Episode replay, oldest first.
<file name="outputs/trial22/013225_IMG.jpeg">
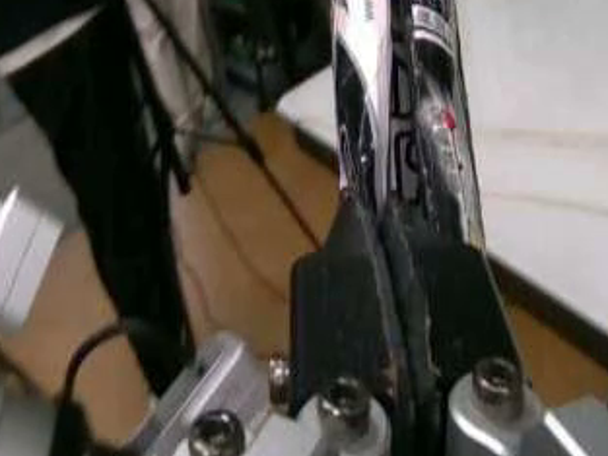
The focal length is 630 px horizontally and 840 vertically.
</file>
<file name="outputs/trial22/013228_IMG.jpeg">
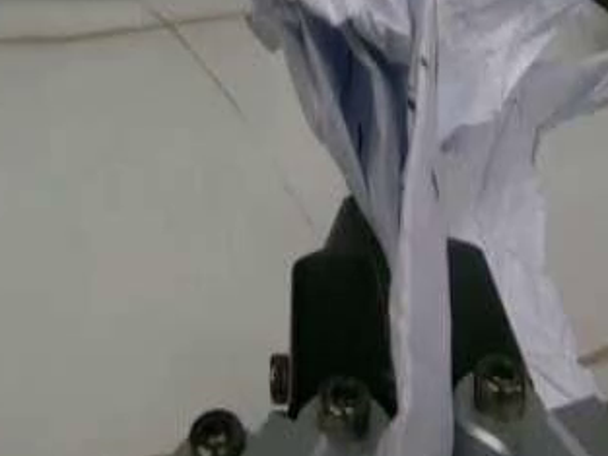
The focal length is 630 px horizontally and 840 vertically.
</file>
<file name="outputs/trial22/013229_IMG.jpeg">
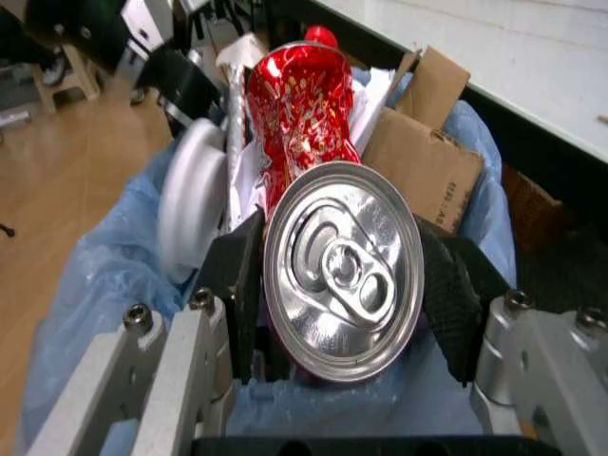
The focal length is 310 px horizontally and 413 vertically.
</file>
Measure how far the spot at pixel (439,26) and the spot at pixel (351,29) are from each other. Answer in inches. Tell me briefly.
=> They're about 4.9 inches apart.
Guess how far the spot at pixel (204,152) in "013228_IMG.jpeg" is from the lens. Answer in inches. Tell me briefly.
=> Looks like 14.6 inches.
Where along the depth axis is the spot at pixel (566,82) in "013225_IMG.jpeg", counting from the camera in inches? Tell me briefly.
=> 23.7 inches or so.
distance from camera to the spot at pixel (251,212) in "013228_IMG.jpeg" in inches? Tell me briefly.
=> It's roughly 13.2 inches from the lens.
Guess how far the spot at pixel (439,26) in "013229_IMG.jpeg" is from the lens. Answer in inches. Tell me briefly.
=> Estimated at 13.7 inches.
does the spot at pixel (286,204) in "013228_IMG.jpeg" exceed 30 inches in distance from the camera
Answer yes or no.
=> no
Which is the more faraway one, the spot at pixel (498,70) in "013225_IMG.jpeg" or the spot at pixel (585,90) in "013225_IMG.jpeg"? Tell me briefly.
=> The spot at pixel (498,70) in "013225_IMG.jpeg" sits farther back.
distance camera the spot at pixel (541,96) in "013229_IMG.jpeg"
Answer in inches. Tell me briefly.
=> I'd say 9.7 inches.
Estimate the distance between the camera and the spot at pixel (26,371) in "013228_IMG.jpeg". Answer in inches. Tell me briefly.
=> Estimated at 11.3 inches.
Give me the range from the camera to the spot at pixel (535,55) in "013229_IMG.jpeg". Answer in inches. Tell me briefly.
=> Estimated at 11.2 inches.
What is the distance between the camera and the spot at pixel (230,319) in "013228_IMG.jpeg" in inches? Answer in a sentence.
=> The camera is 11.5 inches from the spot at pixel (230,319) in "013228_IMG.jpeg".
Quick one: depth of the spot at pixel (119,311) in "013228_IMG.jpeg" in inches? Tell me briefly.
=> 12.0 inches, roughly.
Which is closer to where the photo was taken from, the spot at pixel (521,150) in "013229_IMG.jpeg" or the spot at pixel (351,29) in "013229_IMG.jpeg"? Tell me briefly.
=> The spot at pixel (521,150) in "013229_IMG.jpeg" is closer.
